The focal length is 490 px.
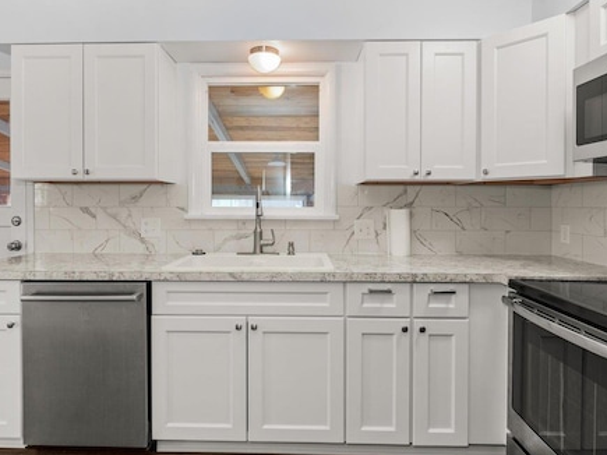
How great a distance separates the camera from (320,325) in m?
2.27

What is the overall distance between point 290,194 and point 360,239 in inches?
19.7

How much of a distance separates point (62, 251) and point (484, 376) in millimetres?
2449

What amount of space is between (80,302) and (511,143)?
7.07ft

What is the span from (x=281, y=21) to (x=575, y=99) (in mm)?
1441

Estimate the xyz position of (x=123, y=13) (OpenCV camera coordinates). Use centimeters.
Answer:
(-96, -114, 253)

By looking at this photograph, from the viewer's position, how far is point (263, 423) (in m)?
2.32

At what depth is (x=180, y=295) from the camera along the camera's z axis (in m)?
2.28

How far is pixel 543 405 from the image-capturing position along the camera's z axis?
1.82 metres

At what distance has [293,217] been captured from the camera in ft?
9.64

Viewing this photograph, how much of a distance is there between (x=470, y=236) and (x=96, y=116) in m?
2.21

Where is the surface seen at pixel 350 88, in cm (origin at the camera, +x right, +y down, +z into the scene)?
(28, -83, 290)

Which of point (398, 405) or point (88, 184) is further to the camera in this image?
point (88, 184)

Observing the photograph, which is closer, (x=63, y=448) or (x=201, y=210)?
(x=63, y=448)

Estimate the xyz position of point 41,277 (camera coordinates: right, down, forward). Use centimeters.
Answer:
(-121, 23, 225)

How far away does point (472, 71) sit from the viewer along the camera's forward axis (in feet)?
8.25

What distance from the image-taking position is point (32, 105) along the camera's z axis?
99.7 inches

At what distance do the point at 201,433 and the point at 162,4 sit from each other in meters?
2.16

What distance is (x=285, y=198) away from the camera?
299 cm

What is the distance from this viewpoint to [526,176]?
7.53 feet
